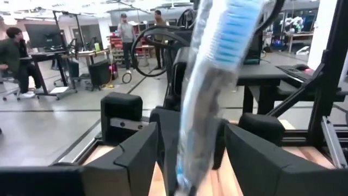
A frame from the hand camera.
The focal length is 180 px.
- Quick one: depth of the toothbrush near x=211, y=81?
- 3.7 inches.
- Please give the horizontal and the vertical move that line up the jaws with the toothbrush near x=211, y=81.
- Right: 0.4 inches; up: 1.3 inches.
